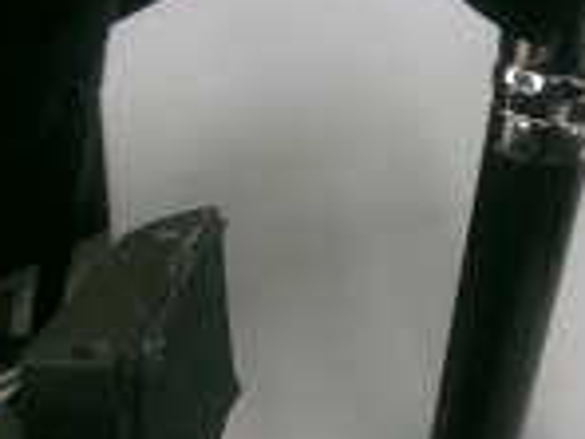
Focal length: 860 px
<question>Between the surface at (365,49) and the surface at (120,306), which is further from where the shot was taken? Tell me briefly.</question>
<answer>The more distant is the surface at (365,49).</answer>
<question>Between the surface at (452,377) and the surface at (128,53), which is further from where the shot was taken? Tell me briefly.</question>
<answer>The more distant is the surface at (128,53).</answer>
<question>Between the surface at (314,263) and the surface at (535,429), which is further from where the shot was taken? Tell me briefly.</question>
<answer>The more distant is the surface at (314,263).</answer>
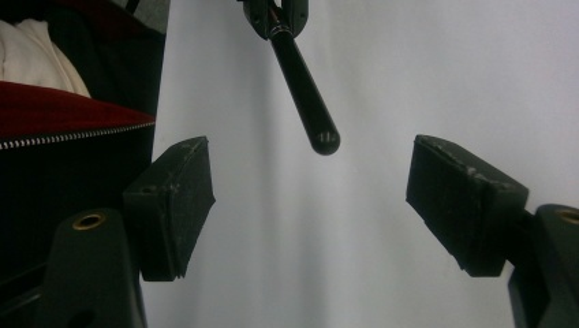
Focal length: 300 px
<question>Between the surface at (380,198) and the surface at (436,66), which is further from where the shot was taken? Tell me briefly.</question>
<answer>The more distant is the surface at (436,66).</answer>
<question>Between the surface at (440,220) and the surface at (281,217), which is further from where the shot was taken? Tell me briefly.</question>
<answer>The more distant is the surface at (281,217).</answer>
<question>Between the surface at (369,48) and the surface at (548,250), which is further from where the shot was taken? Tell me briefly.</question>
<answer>The more distant is the surface at (369,48).</answer>
